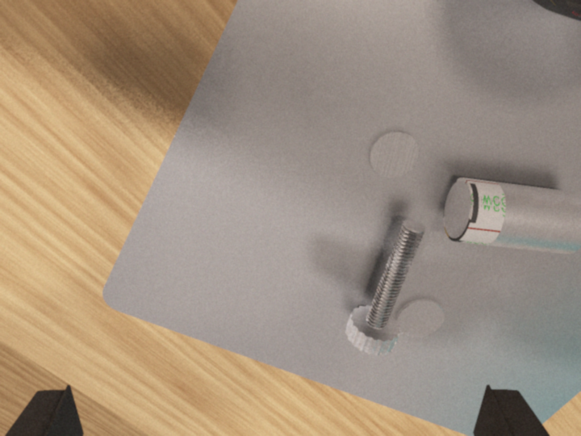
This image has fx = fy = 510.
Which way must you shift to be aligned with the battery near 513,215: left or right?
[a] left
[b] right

b

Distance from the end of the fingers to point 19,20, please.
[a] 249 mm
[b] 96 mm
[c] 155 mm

c

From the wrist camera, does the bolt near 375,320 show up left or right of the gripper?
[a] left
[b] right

b

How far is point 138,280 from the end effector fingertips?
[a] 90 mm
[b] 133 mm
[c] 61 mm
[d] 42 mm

b

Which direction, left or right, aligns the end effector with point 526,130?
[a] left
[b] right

b

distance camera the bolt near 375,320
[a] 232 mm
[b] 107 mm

a

